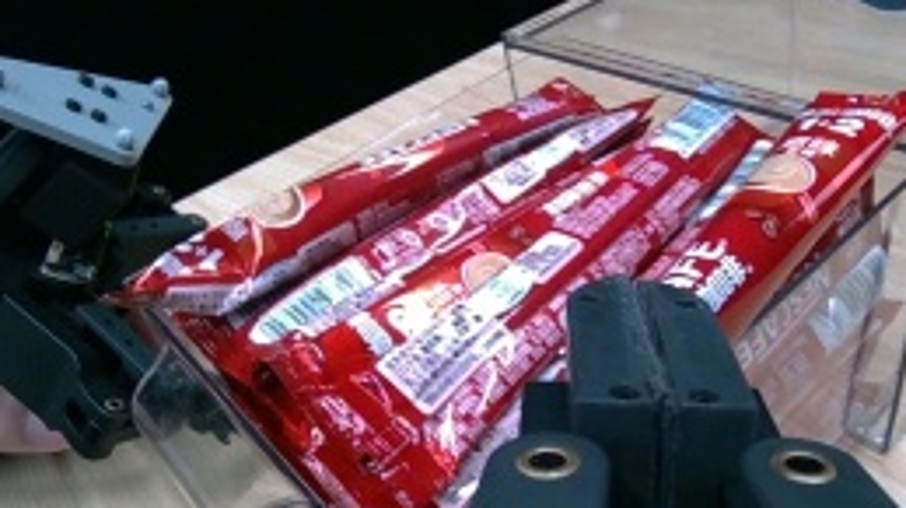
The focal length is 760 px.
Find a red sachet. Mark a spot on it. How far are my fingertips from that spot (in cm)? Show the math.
Where the fingertips would meet: pixel (628, 362), depth ≈ 11.2 cm
Red sachet: pixel (278, 239), depth ≈ 19.2 cm
Ahead = object depth − fingertip depth = 19.2 − 11.2 = 8.0 cm
Right of the fingertips ≈ -8.2 cm
Down from the fingertips ≈ -2.6 cm
Total distance = √(ahead² + right² + down²) = √(8.0² + (-8.2)² + (-2.6)²) = 11.7 cm
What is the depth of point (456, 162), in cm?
21.6
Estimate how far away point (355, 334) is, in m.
0.16
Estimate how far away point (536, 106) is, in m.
0.23
